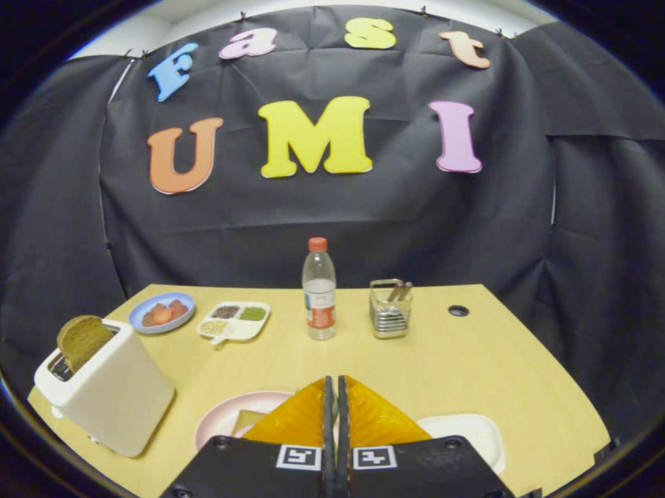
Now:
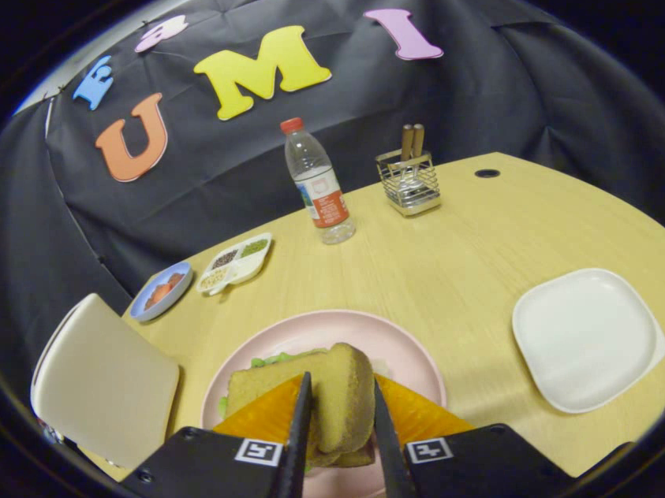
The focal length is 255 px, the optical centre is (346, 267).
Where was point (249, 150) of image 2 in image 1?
[277, 217]
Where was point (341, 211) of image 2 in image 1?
[330, 320]
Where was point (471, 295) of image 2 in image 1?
hidden
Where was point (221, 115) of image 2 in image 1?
[264, 171]
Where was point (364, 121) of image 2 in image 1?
[383, 224]
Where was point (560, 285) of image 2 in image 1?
[450, 421]
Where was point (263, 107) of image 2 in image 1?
[302, 178]
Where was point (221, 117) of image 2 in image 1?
[263, 172]
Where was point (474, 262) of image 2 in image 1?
[404, 387]
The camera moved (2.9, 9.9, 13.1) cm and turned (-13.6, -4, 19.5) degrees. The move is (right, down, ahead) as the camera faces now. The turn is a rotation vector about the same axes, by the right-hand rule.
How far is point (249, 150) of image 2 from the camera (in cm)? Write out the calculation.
Same point in image 1: (277, 217)
Lens distortion: too large to triangulate
Estimated depth: about 63.8 cm
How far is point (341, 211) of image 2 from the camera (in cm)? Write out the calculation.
Same point in image 1: (330, 320)
Lens distortion: too large to triangulate
Estimated depth: about 39.3 cm
